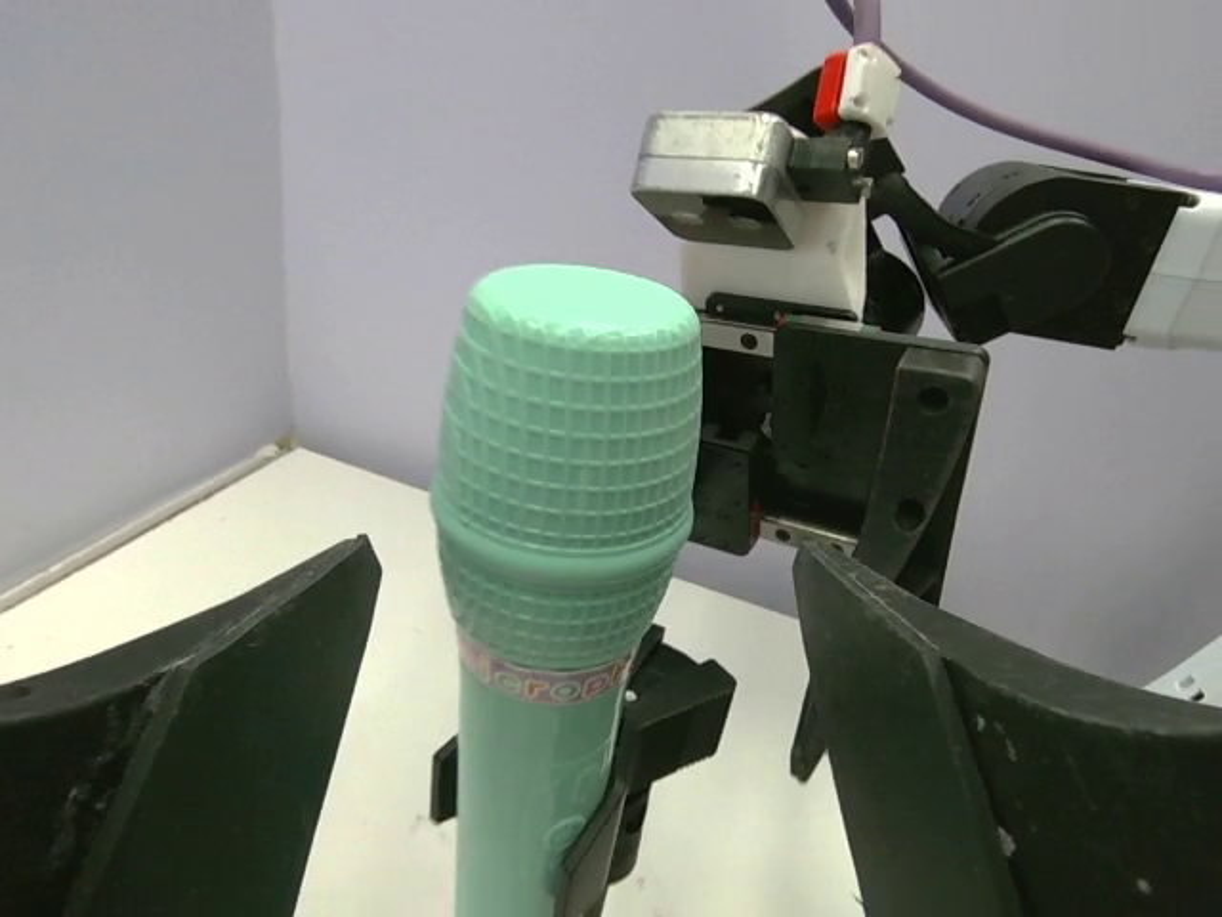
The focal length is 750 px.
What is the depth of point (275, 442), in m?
0.860
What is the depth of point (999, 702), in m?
0.072
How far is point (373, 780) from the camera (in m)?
0.496
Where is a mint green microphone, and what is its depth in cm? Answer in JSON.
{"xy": [569, 425], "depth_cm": 10.8}
